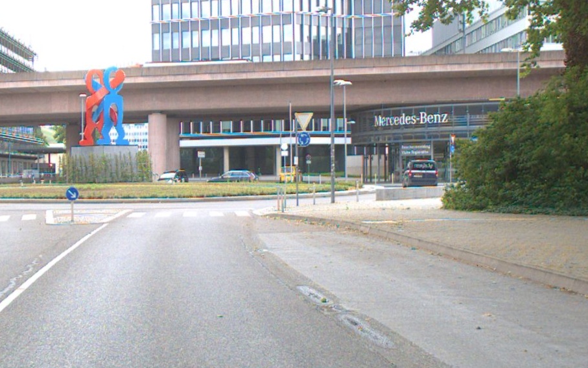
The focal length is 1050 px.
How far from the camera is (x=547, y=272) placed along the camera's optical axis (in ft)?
49.0

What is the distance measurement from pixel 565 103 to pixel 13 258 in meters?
19.9

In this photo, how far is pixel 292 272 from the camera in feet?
56.5

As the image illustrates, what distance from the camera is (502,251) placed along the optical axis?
1816 cm

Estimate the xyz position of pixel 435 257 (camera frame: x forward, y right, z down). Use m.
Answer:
(19.23, 2.53, 1.26)

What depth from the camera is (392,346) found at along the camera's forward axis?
9.96m

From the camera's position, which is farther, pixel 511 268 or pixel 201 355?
pixel 511 268

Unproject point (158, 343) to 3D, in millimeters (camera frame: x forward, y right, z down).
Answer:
(9517, -1238, 1392)

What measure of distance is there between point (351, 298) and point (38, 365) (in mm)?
5802

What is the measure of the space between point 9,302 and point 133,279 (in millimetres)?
3271

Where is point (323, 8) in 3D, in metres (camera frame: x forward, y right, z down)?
(47.11, 1.30, -7.49)

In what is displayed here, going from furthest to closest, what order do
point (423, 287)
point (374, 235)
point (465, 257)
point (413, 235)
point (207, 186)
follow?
point (207, 186)
point (374, 235)
point (413, 235)
point (465, 257)
point (423, 287)

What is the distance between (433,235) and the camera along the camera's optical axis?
2220 centimetres

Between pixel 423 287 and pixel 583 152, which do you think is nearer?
pixel 423 287

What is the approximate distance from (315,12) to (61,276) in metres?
33.3

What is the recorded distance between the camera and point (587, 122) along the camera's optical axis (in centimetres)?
3305

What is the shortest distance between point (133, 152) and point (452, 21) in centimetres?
3457

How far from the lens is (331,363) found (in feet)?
29.1

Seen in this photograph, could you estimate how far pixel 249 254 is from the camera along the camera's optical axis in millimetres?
20562

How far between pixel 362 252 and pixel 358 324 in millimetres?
9072

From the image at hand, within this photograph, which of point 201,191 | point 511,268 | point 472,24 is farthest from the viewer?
point 201,191

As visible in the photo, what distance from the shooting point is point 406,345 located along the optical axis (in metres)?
9.92
